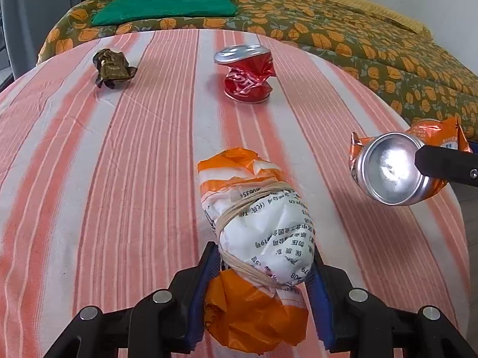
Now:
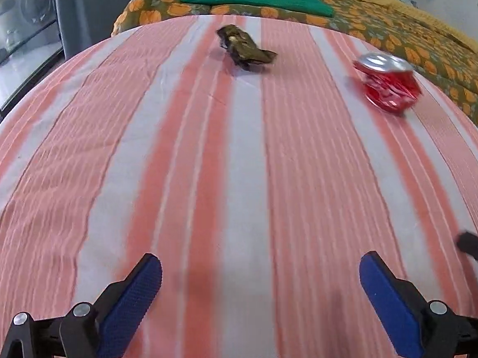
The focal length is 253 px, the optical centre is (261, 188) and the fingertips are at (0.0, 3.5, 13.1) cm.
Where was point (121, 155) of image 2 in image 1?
[9, 178]
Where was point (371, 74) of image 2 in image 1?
[232, 67]
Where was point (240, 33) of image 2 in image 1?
[111, 55]
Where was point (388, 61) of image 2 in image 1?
[239, 51]
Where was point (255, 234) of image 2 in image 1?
[70, 234]
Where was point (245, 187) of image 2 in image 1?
[74, 195]
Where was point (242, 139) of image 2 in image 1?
[82, 155]
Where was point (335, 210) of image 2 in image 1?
[138, 209]
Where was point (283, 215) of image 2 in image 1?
[93, 218]
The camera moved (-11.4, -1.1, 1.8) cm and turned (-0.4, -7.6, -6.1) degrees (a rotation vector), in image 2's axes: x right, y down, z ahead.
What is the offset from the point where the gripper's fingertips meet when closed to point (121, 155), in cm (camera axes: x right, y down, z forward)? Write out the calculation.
In image 1: (9, 178)
Lens distortion: too large to triangulate
Depth: about 15.8 cm
Right of the camera: about -9.9 cm
Down from the camera: about -2.3 cm
From the fingertips = (right, down, depth) - fingertips = (-9.9, -2.3, 15.8) - (0.0, 3.5, 13.1) = (-9.9, -5.8, 2.7) cm
Between the fingers? no
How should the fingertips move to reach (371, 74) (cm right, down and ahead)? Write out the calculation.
In image 1: (232, 67)
Lens distortion: too large to triangulate
Depth: about 25.5 cm
Right of the camera: about 12.9 cm
Down from the camera: about -13.4 cm
From the fingertips = (right, down, depth) - fingertips = (12.9, -13.4, 25.5) - (0.0, 3.5, 13.1) = (12.9, -16.9, 12.4) cm
Between the fingers? no
